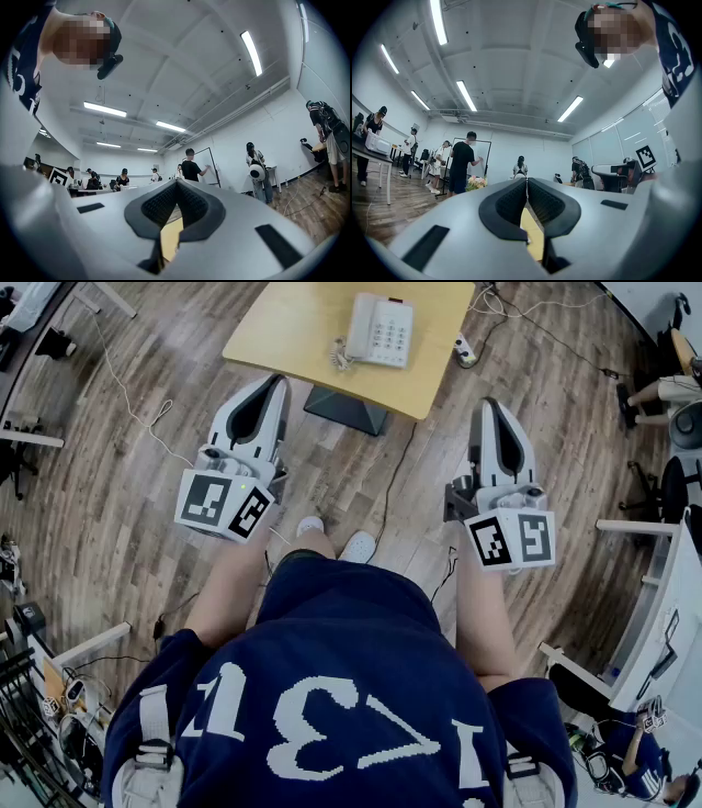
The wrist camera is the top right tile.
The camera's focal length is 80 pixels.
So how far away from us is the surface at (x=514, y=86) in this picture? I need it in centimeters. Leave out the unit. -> 276.5
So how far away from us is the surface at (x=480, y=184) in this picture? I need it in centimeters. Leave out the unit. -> 56.5
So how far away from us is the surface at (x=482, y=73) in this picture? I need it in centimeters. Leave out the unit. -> 213.6
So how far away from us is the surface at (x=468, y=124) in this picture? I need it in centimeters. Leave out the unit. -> 372.9
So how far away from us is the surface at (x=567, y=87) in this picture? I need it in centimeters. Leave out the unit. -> 257.1
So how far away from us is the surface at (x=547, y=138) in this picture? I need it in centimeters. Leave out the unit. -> 410.0
